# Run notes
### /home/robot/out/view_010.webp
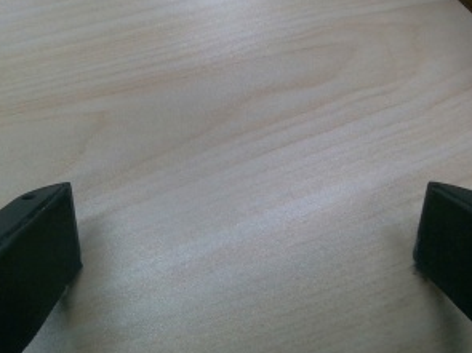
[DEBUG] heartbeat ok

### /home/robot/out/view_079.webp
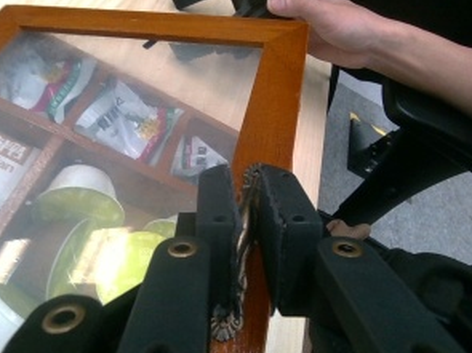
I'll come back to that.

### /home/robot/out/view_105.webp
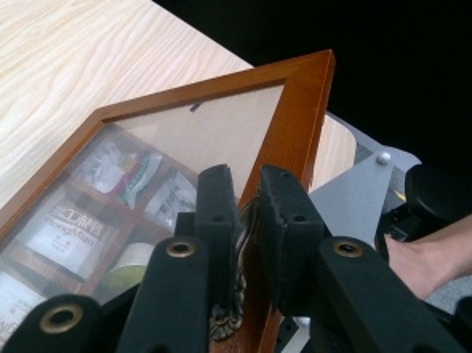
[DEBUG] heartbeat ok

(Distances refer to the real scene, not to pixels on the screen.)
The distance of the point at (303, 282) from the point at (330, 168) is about 43 centimeters.
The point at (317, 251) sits 8 centimeters from the camera.
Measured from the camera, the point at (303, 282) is 8 centimeters away.
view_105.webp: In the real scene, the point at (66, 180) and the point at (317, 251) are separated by 22 centimeters, point to point.
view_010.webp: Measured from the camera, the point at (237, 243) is 10 centimeters away.
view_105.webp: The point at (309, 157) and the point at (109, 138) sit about 17 centimeters from each other.
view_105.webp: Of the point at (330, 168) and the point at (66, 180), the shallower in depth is the point at (66, 180).
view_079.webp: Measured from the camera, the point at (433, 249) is 148 centimeters away.
